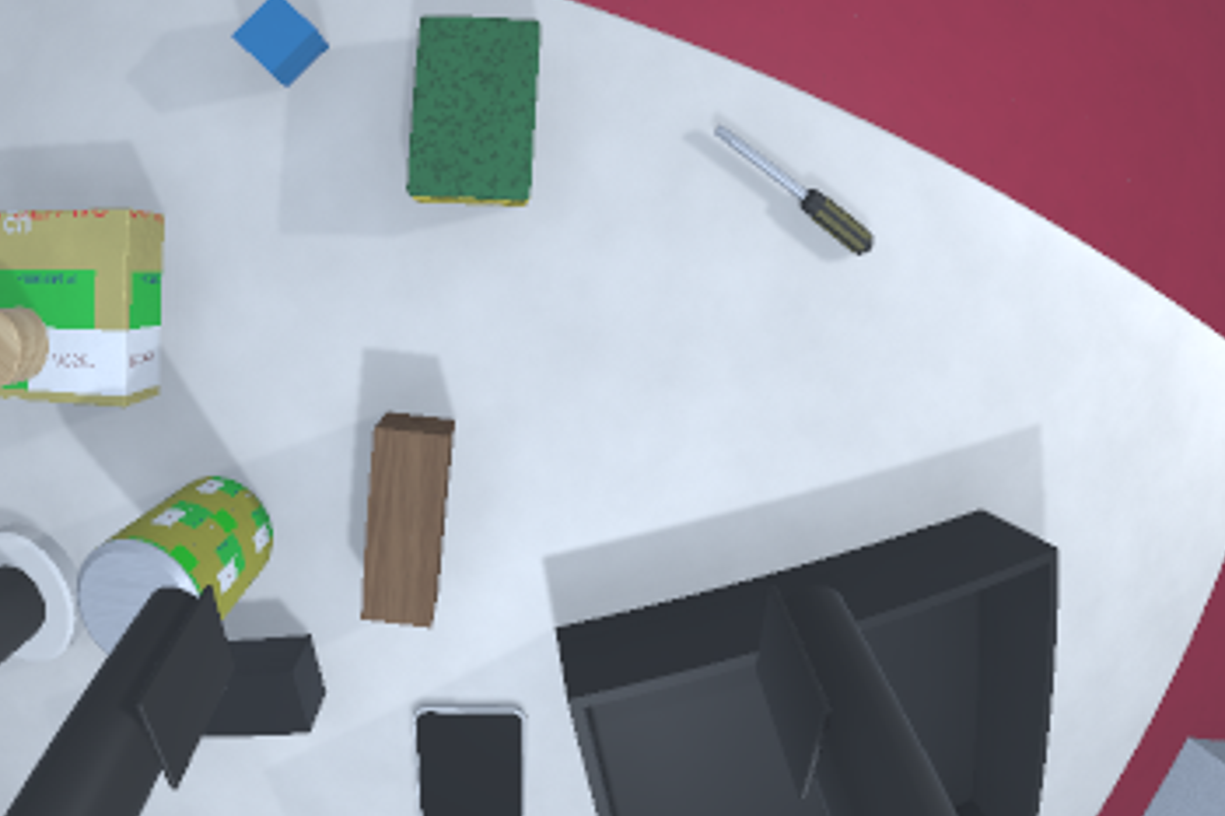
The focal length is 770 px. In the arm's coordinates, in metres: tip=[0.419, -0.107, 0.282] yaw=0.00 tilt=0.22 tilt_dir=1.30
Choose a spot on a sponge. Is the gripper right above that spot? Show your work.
Sponge: pixel (474, 110)
Going straight down, the gripper lands at: (496, 380)
Offset right in the image ≈ -0.009 m
Offset up in the image ≈ 0.139 m
Image right, in the arm's axes = (cos(yaw), sin(yaw)) = (cos(0.00), sin(0.00)) = (1.000, 0.000)
Image up, in the arm's axes = (-sin(yaw), cos(yaw)) = (0.000, 1.000)
Move = offset right * image right + offset up * image up = -0.009 * (1.000, 0.000) + 0.139 * (0.000, 1.000) = (-0.009, 0.139) m
Target = tip + move = (0.419, -0.107) + (-0.009, 0.139) = (0.410, 0.032) m
Distance to move = sqrt((-0.009)^2 + 0.139^2) = 0.139 m
Lined up (within 0.02 m)? 0.139 >= 0.02, so no
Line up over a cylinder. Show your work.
Cylinder: pixel (5, 348)
Going straight down, the gripper lands at: (496, 380)
Offset right in the image ≈ -0.248 m
Offset up in the image ≈ 0.034 m
Image right, in the arm's axes = (cos(yaw), sin(yaw)) = (cos(0.00), sin(0.00)) = (1.000, 0.000)
Image up, in the arm's axes = (-sin(yaw), cos(yaw)) = (0.000, 1.000)
Move = offset right * image right + offset up * image up = -0.248 * (1.000, 0.000) + 0.034 * (0.000, 1.000) = (-0.248, 0.034) m
Target = tip + move = (0.419, -0.107) + (-0.248, 0.034) = (0.171, -0.073) m
Distance to move = sqrt((-0.248)^2 + 0.034^2) = 0.250 m
Lined up already (within 0.02 m)? 0.250 >= 0.02, so no
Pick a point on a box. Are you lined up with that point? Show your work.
Box: pixel (75, 299)
Going straight down, the gripper lands at: (496, 380)
Offset right in the image ≈ -0.221 m
Offset up in the image ≈ 0.055 m
Image right, in the arm's axes = (cos(yaw), sin(yaw)) = (cos(0.00), sin(0.00)) = (1.000, 0.000)
Image up, in the arm's axes = (-sin(yaw), cos(yaw)) = (0.000, 1.000)
Move = offset right * image right + offset up * image up = -0.221 * (1.000, 0.000) + 0.055 * (0.000, 1.000) = (-0.221, 0.055) m
Target = tip + move = (0.419, -0.107) + (-0.221, 0.055) = (0.198, -0.052) m
Distance to move = sqrt((-0.221)^2 + 0.055^2) = 0.228 m
Lined up (within 0.02 m)? 0.228 >= 0.02, so no
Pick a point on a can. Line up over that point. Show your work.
Can: pixel (176, 551)
Going straight down, the gripper lands at: (496, 380)
Offset right in the image ≈ -0.143 m
Offset up in the image ≈ -0.057 m
Image right, in the arm's axes = (cos(yaw), sin(yaw)) = (cos(0.00), sin(0.00)) = (1.000, 0.000)
Image up, in the arm's axes = (-sin(yaw), cos(yaw)) = (0.000, 1.000)
Move = offset right * image right + offset up * image up = -0.143 * (1.000, 0.000) + (-0.057) * (0.000, 1.000) = (-0.143, -0.057) m
Target = tip + move = (0.419, -0.107) + (-0.143, -0.057) = (0.276, -0.164) m
Distance to move = sqrt((-0.143)^2 + (-0.057)^2) = 0.154 m
Lined up already (within 0.02 m)? 0.154 >= 0.02, so no
